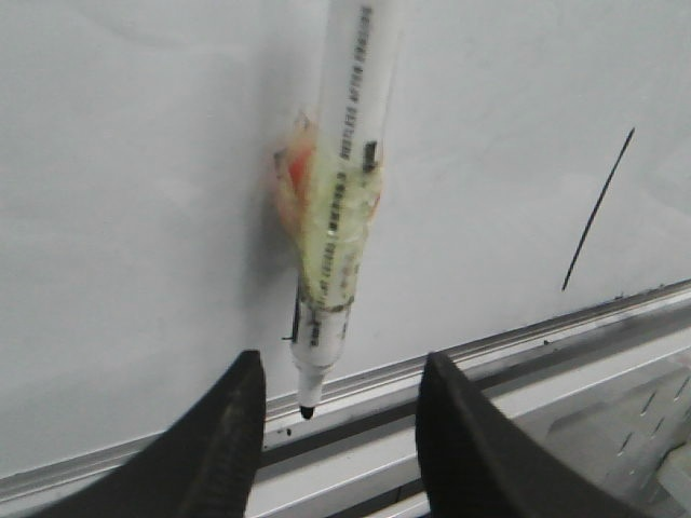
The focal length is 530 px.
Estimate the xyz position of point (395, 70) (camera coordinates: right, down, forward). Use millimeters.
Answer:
(13, -43, 137)

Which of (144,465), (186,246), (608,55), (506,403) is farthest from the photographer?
(506,403)

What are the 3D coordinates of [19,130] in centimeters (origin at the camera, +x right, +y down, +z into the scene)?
(-6.4, -2.1, 10.5)

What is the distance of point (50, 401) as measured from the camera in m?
0.140

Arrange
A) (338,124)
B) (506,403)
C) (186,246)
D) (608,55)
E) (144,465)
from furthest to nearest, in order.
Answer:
(506,403) → (608,55) → (186,246) → (338,124) → (144,465)

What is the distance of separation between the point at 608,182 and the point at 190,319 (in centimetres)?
16.2

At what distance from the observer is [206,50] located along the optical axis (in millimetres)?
113

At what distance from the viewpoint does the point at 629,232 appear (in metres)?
0.233

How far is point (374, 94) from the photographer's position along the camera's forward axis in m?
0.109

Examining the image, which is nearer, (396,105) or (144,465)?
(144,465)

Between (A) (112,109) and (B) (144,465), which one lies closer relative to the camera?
(B) (144,465)

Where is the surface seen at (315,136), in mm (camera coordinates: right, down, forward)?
(-7, -22, 116)

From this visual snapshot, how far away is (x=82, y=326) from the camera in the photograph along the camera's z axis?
0.133m

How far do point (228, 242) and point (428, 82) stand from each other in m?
0.068

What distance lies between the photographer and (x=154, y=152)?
0.390 ft

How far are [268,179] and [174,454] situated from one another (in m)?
0.076

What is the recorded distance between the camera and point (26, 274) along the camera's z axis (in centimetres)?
12.0

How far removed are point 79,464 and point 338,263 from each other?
0.100 meters

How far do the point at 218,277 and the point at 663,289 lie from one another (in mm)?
240

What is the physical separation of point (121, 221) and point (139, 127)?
2.3 cm

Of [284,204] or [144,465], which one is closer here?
[144,465]

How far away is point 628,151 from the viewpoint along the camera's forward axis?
0.203 metres

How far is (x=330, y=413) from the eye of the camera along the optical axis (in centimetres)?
19.3
